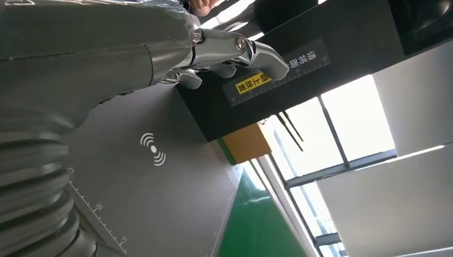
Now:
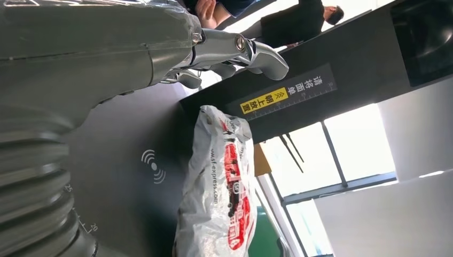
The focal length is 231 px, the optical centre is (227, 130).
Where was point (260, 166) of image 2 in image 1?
[260, 147]
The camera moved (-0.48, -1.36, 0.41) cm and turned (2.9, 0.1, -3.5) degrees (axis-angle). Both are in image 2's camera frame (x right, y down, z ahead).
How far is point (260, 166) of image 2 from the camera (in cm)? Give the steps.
Match in image 1: (260, 147)
Lens distortion: small
Without the rotation = (260, 147) rotated by (-2.9, -0.1, 3.5) degrees = (258, 161)
Shift in y = 161 - 166 = -5 px, too small to triangulate
Depth by eye ~ 66.5 cm
